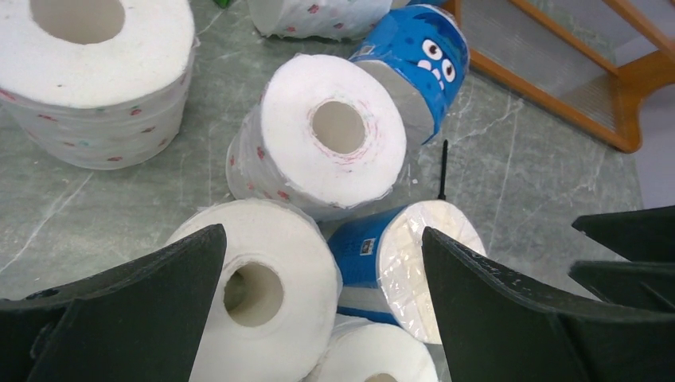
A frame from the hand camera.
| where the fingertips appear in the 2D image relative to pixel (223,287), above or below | above |
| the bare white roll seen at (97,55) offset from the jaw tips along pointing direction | 8.1 centimetres |
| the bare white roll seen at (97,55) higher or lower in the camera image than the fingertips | higher |
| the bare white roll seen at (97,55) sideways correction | 11.6 centimetres left |
